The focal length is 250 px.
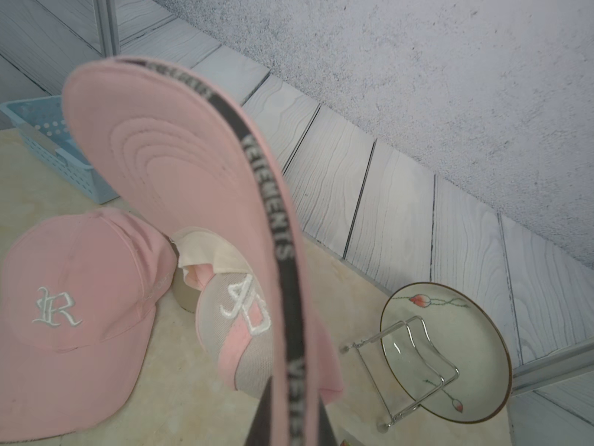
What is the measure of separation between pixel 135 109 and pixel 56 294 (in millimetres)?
317

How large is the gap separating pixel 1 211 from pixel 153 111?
51.7 cm

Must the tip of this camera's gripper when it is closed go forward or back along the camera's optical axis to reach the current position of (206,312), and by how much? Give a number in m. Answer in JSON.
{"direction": "forward", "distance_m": 0.046}

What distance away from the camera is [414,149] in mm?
527

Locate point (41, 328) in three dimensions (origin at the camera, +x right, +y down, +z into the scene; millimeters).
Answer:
(-293, 112, 269)

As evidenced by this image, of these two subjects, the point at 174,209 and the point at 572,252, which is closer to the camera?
the point at 174,209

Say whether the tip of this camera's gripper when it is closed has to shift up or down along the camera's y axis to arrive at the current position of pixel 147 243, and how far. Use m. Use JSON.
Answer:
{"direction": "up", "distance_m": 0.029}

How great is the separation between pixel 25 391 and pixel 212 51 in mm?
622

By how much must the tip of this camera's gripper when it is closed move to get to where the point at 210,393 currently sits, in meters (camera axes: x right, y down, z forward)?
(-0.112, 0.152, 0.219)

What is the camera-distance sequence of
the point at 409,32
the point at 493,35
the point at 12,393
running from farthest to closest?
the point at 409,32 → the point at 493,35 → the point at 12,393

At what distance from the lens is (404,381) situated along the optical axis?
0.370m

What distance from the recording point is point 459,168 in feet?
1.661

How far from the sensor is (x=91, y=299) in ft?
0.923

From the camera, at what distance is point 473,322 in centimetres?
31.8

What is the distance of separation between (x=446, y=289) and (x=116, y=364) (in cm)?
44.4

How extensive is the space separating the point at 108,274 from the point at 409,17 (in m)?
0.543

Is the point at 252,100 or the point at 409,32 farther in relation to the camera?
the point at 252,100

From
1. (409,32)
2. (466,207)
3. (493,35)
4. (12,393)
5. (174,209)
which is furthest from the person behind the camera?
(466,207)

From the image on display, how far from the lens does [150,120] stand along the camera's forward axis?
7.3cm

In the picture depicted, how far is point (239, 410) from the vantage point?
310mm

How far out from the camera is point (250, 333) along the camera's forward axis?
0.418 feet

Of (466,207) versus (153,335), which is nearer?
(153,335)

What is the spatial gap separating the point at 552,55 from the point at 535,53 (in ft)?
0.059

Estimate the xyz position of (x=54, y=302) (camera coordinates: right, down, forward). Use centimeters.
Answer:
(-27.4, 8.4, 26.8)

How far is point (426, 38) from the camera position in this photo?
40.9 centimetres

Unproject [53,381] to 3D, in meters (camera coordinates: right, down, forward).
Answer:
(-0.279, 0.169, 0.267)

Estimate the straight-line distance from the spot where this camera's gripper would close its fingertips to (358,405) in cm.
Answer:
35.1
